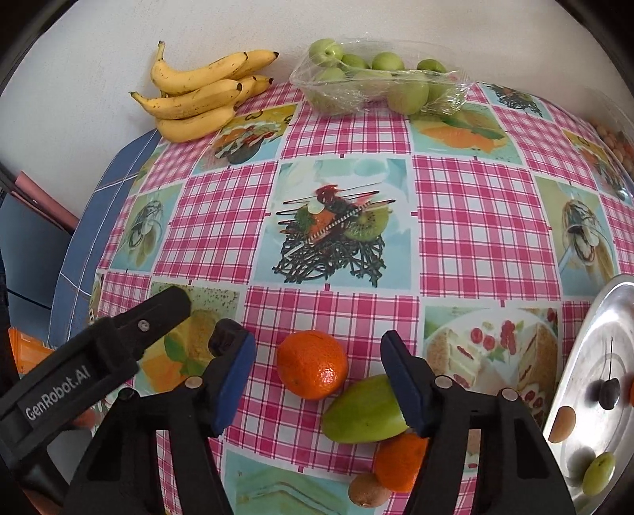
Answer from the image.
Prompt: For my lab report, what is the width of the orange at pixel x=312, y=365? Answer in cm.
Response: Looks like 4 centimetres.

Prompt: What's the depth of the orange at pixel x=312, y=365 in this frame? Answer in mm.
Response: Approximately 117 millimetres.

